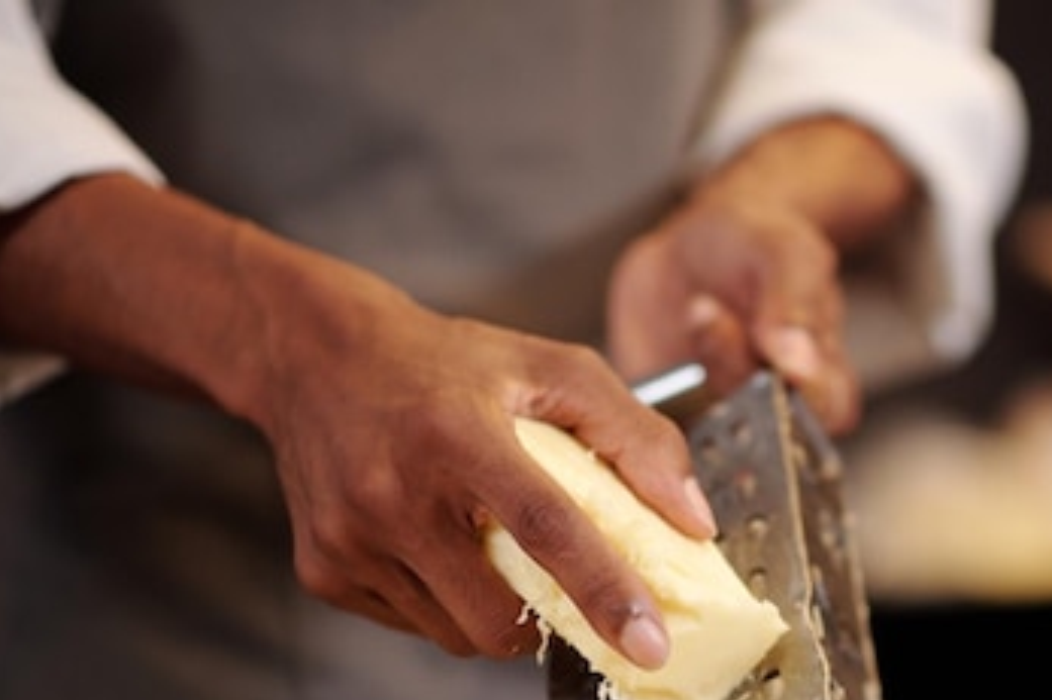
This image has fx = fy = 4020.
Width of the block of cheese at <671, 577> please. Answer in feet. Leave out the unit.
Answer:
0.2
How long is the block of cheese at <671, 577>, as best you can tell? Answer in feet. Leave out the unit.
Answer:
0.4
